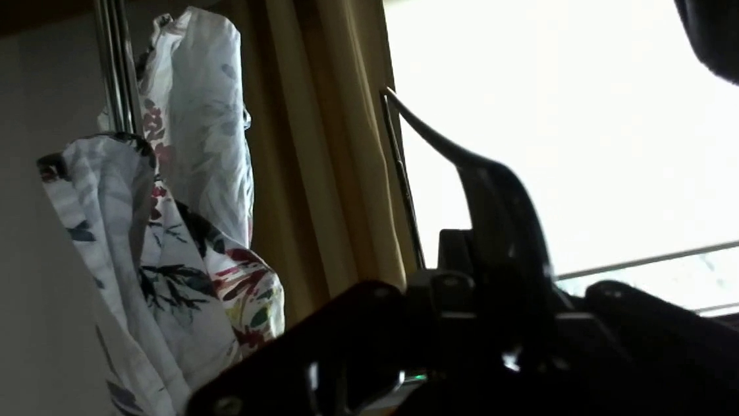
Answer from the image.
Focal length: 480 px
Operator: Given 200 cm, is the spot at (560, 53) nearer the camera than that? Answer yes or no.
Robot: yes
Operator: Check whether the spot at (721, 117) lies at a greater depth than the white floral-print cloth at (171, 283). Answer yes or no.
Robot: yes
Operator: Depth of the spot at (136, 109) from the viewer, in cm? Digits only.
Robot: 46.1
Operator: How far into the scene is the spot at (338, 222), counting from the camera, in cm? Digits only.
Robot: 113.4
Operator: What's the z-distance of the spot at (296, 248) from the camera, in cm? Digits only.
Robot: 115.6
